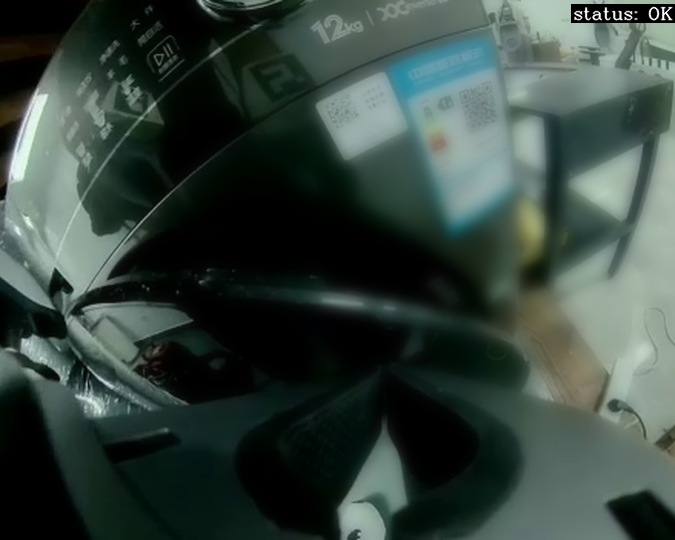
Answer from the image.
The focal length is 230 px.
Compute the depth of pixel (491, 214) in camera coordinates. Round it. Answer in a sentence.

From the viewpoint of this photo, pixel (491, 214) is 14 centimeters away.

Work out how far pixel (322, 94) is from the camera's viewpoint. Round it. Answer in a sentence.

The z-distance from the camera to pixel (322, 94) is 9 centimeters.

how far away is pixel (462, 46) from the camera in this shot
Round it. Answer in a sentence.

From where the picture was taken, pixel (462, 46) is about 8 centimeters away.

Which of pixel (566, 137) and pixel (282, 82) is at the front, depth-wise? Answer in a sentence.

From the camera's viewpoint, the closer of pixel (566, 137) and pixel (282, 82) is pixel (282, 82).

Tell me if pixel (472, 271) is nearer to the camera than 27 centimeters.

Yes

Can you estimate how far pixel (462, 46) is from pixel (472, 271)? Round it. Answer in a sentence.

distance from pixel (472, 271) to pixel (462, 46) is roughly 16 centimeters

